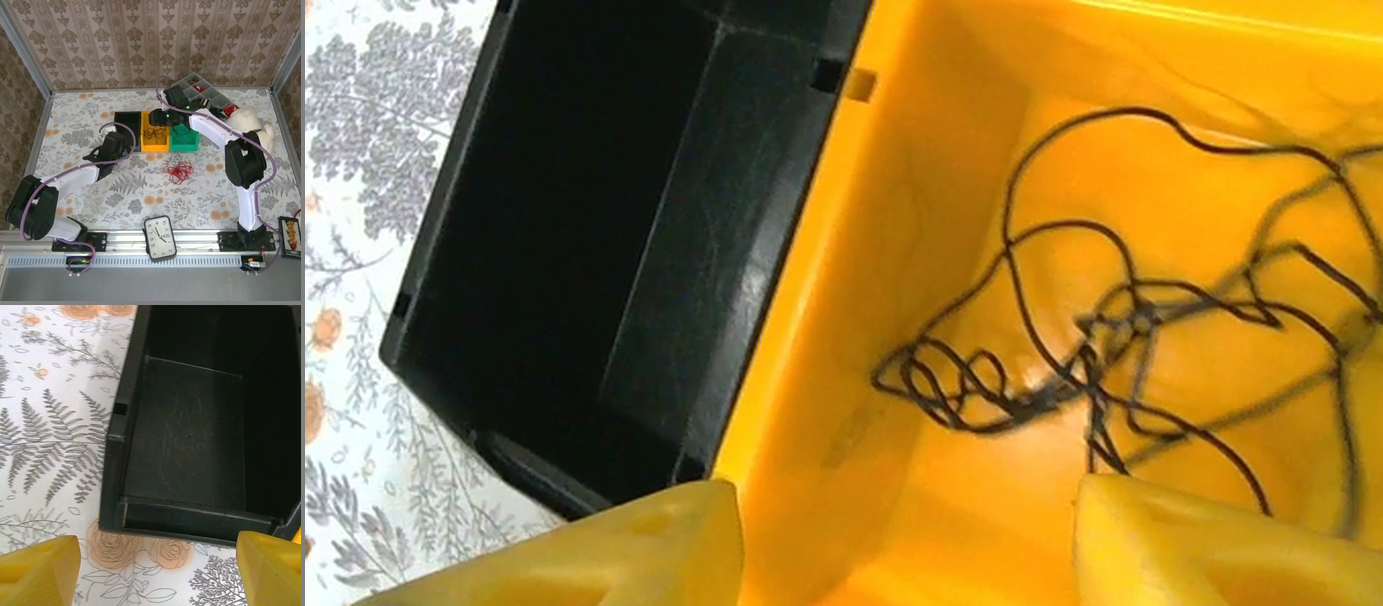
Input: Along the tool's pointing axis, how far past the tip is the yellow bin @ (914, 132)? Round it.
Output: 10 cm.
